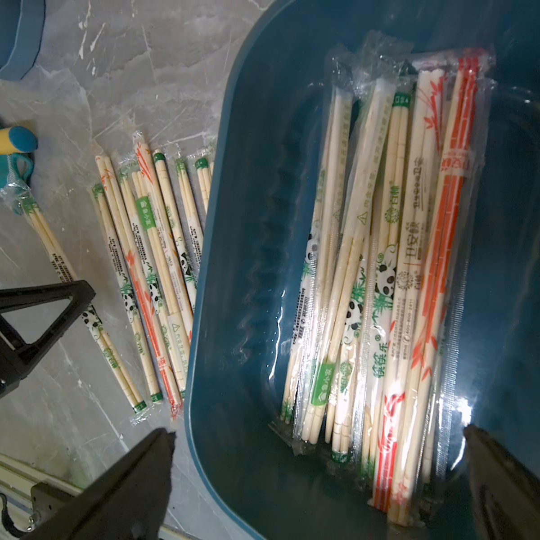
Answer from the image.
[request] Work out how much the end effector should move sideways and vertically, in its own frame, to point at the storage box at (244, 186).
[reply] Move 3.4 cm left and 5.3 cm up.
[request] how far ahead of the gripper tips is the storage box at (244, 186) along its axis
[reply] The storage box at (244, 186) is 9.9 cm ahead.
